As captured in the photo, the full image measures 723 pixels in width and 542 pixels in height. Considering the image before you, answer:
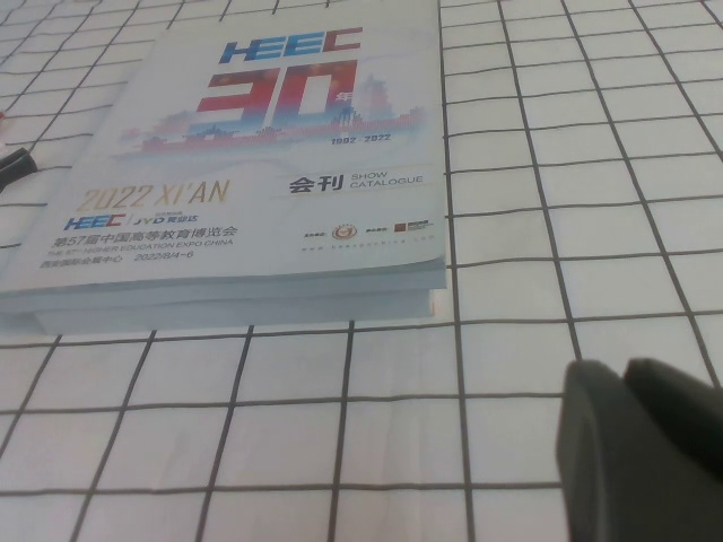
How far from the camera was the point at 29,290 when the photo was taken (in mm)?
363

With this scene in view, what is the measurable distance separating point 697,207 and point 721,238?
26 millimetres

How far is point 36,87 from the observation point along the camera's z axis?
0.598 metres

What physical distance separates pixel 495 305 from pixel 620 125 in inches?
6.56

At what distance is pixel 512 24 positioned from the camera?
541 millimetres

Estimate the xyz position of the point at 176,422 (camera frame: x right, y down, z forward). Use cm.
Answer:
(-8.3, 6.9, 32.6)

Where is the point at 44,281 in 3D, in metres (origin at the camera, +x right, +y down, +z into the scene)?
(-0.163, 0.002, 0.365)

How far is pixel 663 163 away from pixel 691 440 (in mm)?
339

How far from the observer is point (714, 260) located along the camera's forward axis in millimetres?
336

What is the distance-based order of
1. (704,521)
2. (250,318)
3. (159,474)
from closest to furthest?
(704,521)
(159,474)
(250,318)

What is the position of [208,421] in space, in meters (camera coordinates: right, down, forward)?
(-0.068, 0.067, 0.322)

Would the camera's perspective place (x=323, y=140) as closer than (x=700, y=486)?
No

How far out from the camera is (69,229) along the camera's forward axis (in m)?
0.398

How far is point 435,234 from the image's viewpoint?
338 millimetres

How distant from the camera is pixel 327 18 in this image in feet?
1.826

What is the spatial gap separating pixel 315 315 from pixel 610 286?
14.7cm

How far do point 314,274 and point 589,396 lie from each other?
0.239 m

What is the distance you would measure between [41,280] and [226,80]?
0.210 m

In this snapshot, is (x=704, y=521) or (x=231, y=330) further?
(x=231, y=330)

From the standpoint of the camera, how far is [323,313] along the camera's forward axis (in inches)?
13.86

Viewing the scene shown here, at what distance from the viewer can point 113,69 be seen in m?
0.601

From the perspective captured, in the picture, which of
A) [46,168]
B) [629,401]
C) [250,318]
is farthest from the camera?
[46,168]

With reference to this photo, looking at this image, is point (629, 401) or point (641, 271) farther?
point (641, 271)
